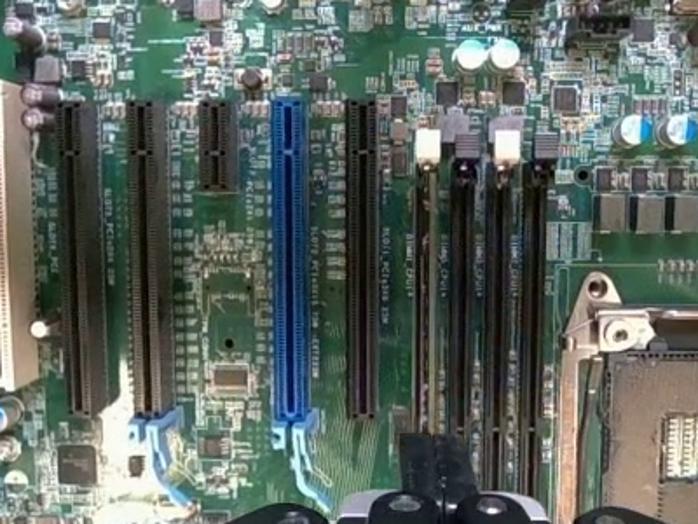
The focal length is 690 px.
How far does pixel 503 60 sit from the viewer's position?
184mm

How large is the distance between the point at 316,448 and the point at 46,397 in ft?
0.270

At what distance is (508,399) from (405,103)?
90 mm

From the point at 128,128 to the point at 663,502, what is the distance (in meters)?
0.187

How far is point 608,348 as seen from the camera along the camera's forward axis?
19.2 cm

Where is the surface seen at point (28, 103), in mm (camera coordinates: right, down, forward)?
(-88, -43, 191)

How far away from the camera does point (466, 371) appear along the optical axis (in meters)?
0.197

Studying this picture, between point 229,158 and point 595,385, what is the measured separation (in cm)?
12.3

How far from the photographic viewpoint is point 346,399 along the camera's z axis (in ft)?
0.657

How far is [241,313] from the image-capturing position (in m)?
0.202

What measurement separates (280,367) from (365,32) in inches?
3.84

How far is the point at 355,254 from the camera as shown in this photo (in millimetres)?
195

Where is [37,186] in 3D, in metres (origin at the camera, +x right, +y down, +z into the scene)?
(-0.090, -0.022, 0.200)

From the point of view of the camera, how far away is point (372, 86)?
0.194 m

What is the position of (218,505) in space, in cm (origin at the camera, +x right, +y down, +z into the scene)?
(-3.9, 7.3, 20.7)

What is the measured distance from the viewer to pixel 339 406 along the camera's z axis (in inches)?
7.96

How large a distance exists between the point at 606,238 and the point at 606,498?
0.251 ft

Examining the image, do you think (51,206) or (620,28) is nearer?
(620,28)

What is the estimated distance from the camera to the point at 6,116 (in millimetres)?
187
